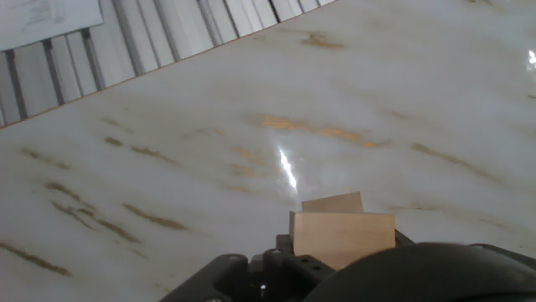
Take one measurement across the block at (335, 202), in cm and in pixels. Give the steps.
Real size ≈ 4.7 cm
Edges: (302, 202), (361, 202)
Apparent size = 361 − 302 = 59 px
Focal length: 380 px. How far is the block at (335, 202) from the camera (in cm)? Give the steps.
Depth = focal length × real size / apparent size = 380 × 4.7 / 59 = 30.3 cm
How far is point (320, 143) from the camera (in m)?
0.369
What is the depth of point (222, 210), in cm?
36.6
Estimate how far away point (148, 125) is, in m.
0.389
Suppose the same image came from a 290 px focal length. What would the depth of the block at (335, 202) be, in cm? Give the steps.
Depth = focal length × real size / apparent size = 290 × 4.7 / 59 = 23.1 cm
